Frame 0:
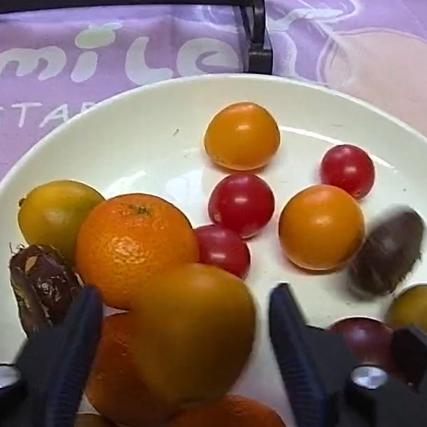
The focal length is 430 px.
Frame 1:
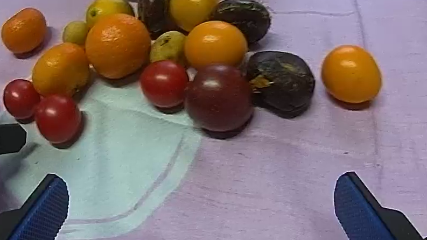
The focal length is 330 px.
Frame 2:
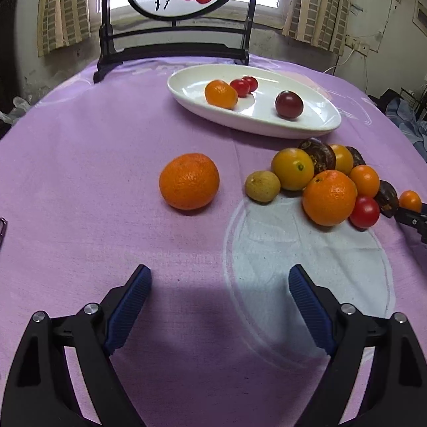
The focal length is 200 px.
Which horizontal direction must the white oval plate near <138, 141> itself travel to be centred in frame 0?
right

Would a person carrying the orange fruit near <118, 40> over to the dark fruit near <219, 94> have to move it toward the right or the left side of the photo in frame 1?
right

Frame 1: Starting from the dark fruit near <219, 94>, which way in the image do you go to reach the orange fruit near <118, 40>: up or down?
up

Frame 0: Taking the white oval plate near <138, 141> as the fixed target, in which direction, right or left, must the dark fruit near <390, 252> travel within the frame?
left

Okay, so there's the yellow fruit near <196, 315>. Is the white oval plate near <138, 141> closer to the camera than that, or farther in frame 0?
farther

